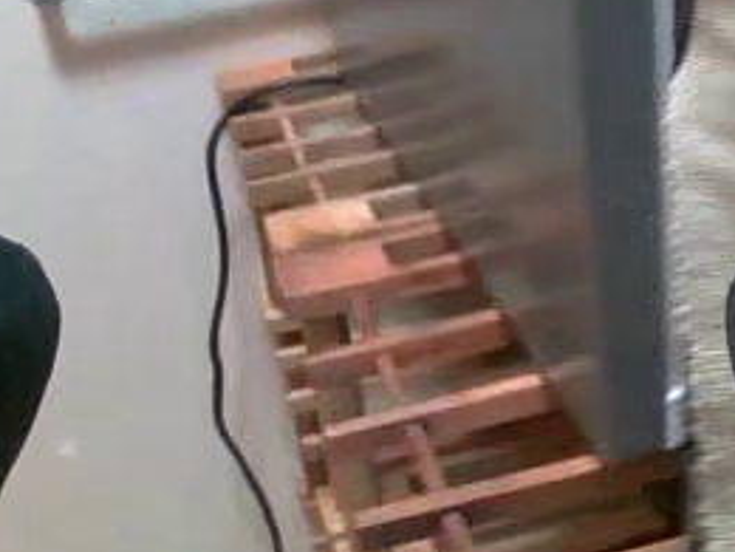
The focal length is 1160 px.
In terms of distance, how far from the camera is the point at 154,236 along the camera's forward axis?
82.3cm

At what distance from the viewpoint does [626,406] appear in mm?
405

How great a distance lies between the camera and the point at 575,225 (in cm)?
37.1

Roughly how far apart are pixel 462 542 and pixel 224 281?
0.47 meters

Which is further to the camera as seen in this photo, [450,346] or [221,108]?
[221,108]

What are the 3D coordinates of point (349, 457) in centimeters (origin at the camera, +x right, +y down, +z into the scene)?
(-0.8, 7.1, 46.4)

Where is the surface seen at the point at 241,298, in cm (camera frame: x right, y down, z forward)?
(-9.5, 1.7, 86.5)

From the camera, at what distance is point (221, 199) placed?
82.1 centimetres

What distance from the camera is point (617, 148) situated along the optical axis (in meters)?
0.35

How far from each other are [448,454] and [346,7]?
308mm

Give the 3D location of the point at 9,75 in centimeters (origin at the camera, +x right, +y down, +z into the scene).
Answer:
(-23.6, -13.2, 73.7)

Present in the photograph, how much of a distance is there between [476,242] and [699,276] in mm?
227

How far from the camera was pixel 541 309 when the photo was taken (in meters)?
0.44

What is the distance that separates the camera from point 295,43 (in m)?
0.77

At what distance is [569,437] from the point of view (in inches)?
18.21

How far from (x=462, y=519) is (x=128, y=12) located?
0.45 m

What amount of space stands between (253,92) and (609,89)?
431 mm

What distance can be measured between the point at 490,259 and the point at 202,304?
1.363ft

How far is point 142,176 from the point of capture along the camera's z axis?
797 mm

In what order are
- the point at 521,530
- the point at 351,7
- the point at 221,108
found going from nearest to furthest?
the point at 521,530, the point at 351,7, the point at 221,108

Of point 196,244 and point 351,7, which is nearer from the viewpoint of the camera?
point 351,7

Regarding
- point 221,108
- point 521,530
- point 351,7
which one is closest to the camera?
point 521,530
